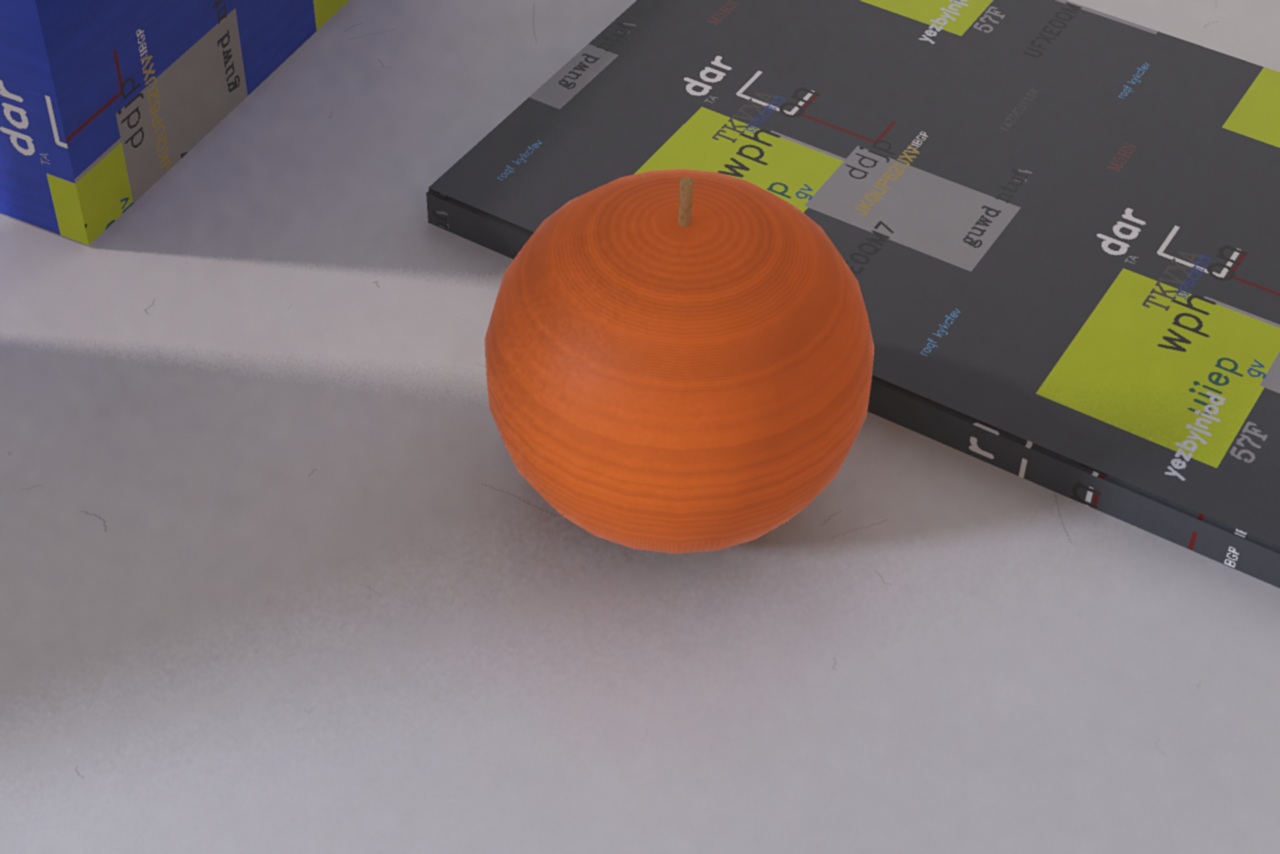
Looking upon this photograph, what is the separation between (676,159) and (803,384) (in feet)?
0.446

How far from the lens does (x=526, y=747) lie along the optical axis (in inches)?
15.94

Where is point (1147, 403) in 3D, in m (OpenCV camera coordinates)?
(0.112, -0.005, 0.461)

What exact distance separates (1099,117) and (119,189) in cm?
24.7

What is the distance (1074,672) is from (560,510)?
0.356 ft

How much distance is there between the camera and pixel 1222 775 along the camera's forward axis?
404 mm

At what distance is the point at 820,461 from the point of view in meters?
0.409

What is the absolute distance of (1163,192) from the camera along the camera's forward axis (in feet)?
1.683

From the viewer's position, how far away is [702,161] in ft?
1.700

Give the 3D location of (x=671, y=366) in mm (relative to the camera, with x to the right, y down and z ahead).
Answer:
(6, -11, 390)

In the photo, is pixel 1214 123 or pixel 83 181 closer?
pixel 83 181

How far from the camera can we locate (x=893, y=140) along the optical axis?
0.526m

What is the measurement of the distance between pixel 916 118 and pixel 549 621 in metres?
0.182

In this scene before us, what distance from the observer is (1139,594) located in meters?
0.435

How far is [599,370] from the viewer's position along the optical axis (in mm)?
393

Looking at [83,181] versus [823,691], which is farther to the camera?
[83,181]

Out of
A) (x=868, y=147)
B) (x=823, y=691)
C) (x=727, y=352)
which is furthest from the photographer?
(x=868, y=147)

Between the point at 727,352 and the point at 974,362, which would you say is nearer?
the point at 727,352

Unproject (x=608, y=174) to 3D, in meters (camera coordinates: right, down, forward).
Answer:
(-0.008, -0.062, 0.514)

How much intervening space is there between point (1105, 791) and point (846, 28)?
241 millimetres

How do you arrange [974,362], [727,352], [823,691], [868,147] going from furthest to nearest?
[868,147] → [974,362] → [823,691] → [727,352]

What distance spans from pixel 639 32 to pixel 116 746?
24.8 centimetres

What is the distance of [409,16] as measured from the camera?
578 millimetres
